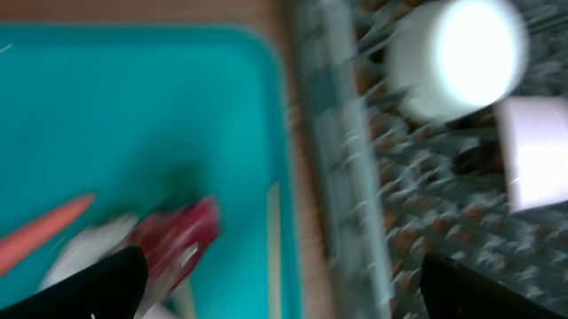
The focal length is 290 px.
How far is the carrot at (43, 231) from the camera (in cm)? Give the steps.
Physical size ~ 1.9 cm
Edge pixels: (34, 219), (49, 238)
Size in pixels = sqrt((49 - 34)**2 + (238 - 219)**2) = 24 px
Distance from the camera = focal length * physical size / size in pixels = 290 * 1.9 / 24 = 23.0 cm
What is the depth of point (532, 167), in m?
0.260
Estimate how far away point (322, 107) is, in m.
0.245
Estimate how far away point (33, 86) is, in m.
0.240
